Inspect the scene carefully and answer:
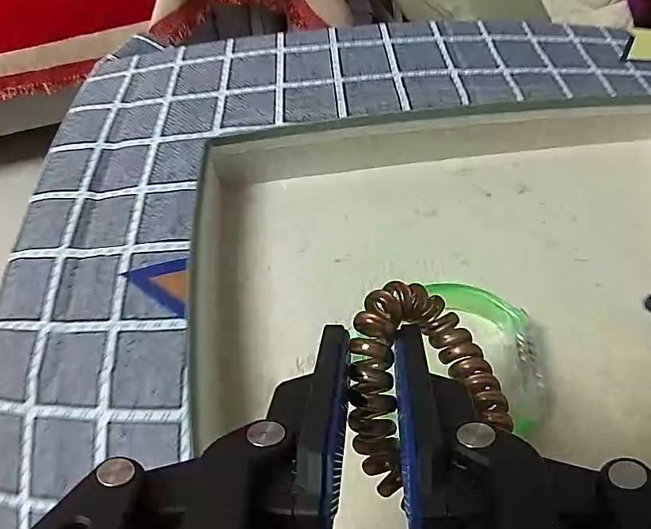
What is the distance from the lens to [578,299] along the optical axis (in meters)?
0.199

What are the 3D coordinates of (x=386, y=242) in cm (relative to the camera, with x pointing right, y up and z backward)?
(2.8, 1.0, -22.6)

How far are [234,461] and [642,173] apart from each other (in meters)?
0.275

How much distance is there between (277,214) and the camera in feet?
0.793

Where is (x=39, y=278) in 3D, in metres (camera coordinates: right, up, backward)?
(-0.150, -0.011, -0.225)

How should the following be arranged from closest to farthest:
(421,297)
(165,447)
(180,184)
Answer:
(421,297) < (165,447) < (180,184)

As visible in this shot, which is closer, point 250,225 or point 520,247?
point 520,247

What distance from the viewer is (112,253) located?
0.771ft

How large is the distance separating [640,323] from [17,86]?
1.091m

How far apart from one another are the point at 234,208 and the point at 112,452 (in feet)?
0.426

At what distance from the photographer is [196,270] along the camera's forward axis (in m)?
0.187

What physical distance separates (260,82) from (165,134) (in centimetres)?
7.5

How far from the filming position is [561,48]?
323 millimetres

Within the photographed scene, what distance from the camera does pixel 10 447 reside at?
0.577 feet

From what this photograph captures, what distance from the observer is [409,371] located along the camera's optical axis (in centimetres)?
9.8

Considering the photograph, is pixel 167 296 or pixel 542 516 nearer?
pixel 542 516

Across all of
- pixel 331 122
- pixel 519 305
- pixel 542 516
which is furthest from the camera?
pixel 331 122

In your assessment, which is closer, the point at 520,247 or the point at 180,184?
the point at 520,247

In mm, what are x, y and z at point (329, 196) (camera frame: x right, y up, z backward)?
(2, 34, -245)

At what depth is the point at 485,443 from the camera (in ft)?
0.253

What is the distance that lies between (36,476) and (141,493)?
148 millimetres

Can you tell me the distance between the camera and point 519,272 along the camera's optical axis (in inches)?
8.29

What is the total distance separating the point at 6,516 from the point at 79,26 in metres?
0.878
